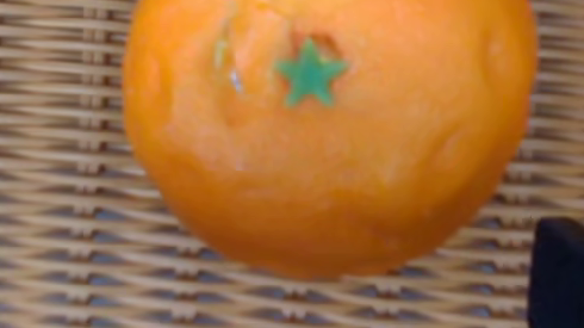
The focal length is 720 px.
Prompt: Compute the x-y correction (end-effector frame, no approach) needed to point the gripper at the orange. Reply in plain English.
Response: To aim the arm at the orange, jog it 0.010 meters to the right and 0.034 meters up.

